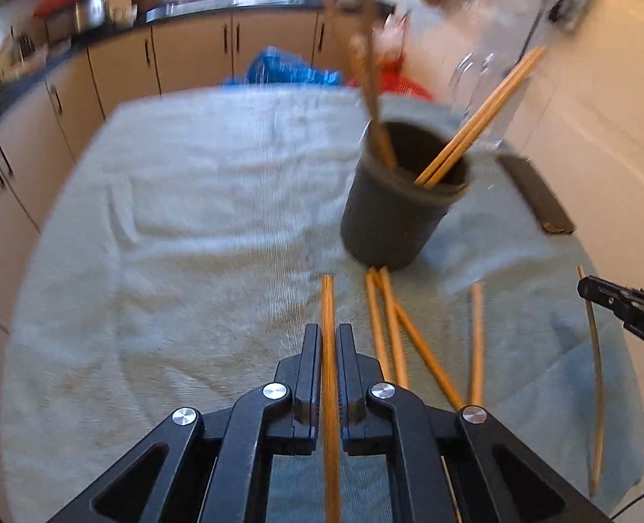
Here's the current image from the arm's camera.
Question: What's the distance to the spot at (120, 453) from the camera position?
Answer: 13 cm

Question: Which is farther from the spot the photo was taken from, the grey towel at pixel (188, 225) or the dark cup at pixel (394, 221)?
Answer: the grey towel

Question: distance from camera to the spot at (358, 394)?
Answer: 8 cm

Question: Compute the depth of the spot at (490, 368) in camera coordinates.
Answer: 20 cm

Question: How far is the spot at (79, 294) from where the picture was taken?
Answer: 19 cm

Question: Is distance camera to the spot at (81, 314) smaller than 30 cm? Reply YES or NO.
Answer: YES

